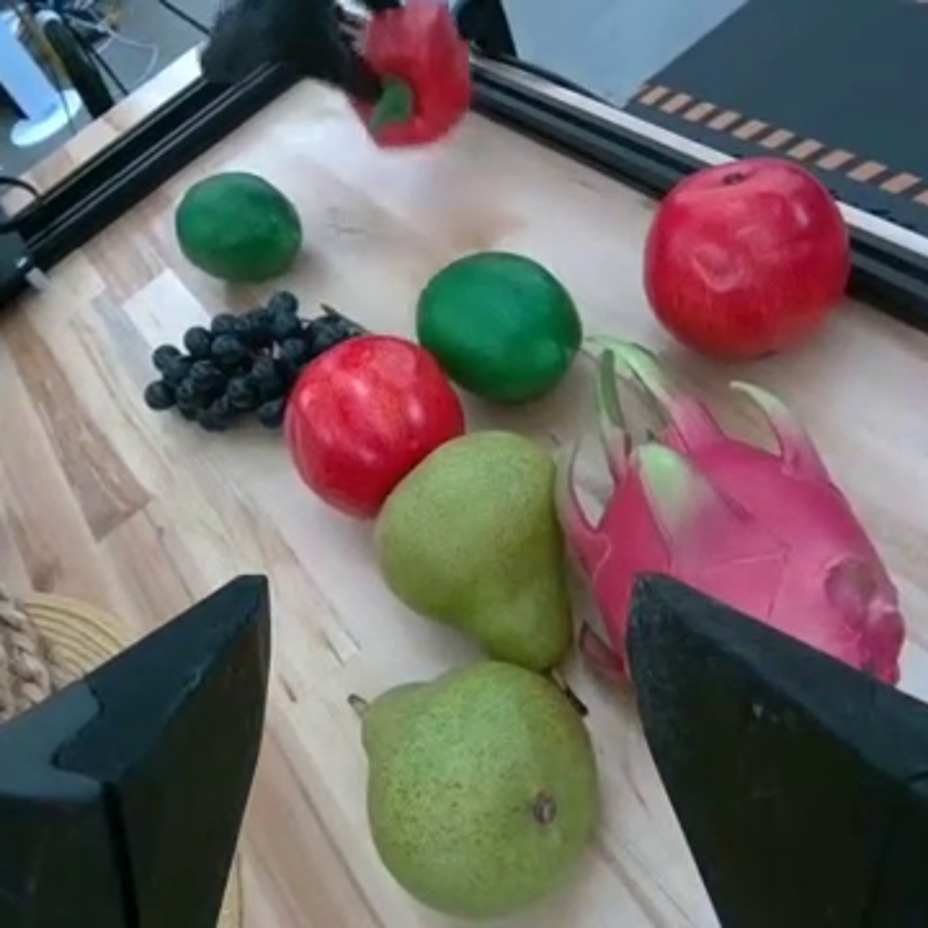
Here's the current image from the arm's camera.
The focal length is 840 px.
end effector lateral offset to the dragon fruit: 4 inches to the right
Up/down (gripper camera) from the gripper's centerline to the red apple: Up
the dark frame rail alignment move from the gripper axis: 8 inches to the right, 1 inch up
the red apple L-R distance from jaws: 5 inches to the right
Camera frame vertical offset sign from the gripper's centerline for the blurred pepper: Up
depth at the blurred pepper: 19 inches
